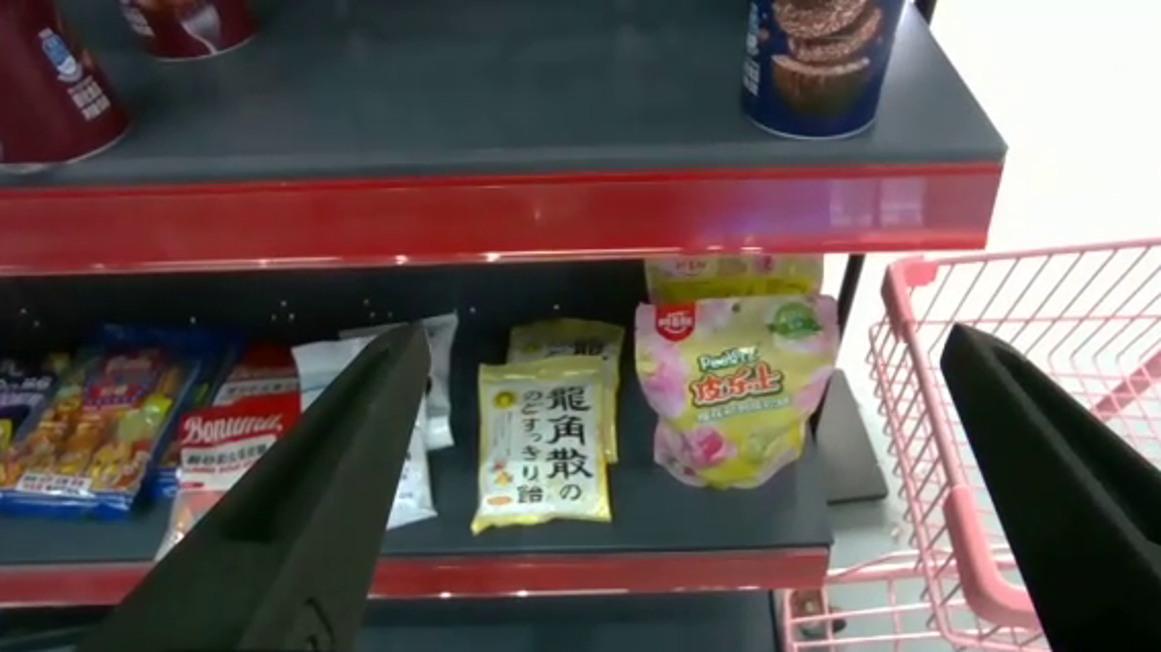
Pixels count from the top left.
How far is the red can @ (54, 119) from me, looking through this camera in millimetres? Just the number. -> 300
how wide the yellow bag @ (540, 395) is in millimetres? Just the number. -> 127
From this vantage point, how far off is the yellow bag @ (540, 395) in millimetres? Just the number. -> 708
